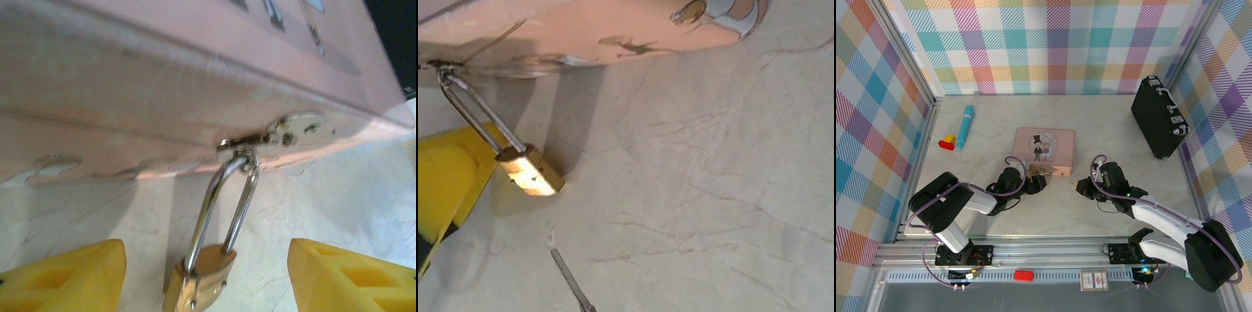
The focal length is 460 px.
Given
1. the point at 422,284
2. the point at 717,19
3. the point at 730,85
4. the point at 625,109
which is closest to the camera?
the point at 717,19

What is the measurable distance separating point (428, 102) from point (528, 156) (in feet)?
0.592

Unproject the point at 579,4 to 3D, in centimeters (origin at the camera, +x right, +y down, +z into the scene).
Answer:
(-1.1, -3.6, 11.0)

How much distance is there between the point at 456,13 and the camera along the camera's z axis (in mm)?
120

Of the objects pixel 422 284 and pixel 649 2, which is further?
pixel 422 284

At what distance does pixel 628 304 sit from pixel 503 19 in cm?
12.8

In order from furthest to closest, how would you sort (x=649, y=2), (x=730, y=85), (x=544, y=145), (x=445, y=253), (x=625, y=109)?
(x=445, y=253) > (x=544, y=145) > (x=625, y=109) > (x=730, y=85) > (x=649, y=2)

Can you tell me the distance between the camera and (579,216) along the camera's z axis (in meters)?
0.218

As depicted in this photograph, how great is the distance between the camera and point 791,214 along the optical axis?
14.5cm

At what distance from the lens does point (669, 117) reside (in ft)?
0.592

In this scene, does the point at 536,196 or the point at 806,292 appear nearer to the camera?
the point at 806,292

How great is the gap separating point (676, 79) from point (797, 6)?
0.163 ft

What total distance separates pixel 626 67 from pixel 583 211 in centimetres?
7.0

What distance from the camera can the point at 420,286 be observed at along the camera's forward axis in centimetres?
36.2

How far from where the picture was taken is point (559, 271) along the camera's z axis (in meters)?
0.221

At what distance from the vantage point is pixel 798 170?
144mm

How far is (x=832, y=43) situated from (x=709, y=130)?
4.8 cm

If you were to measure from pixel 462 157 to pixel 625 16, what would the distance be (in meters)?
0.100

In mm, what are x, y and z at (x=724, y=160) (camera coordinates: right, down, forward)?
(35, 2, 162)

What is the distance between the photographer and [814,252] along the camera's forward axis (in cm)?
13.9

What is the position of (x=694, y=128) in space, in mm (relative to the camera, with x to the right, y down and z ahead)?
(26, -10, 172)

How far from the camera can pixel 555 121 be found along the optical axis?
0.233 m

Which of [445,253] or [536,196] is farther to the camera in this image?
[445,253]
